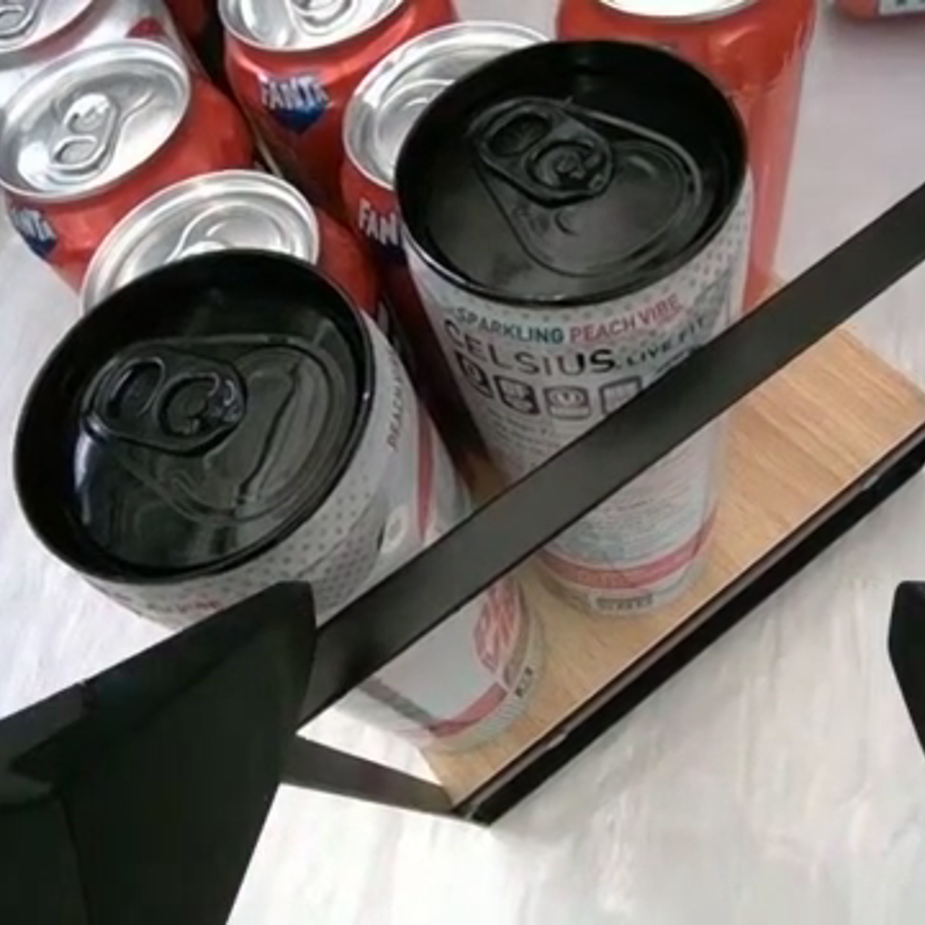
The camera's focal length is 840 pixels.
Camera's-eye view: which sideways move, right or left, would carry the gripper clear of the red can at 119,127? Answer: right
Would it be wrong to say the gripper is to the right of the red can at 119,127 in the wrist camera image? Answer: no
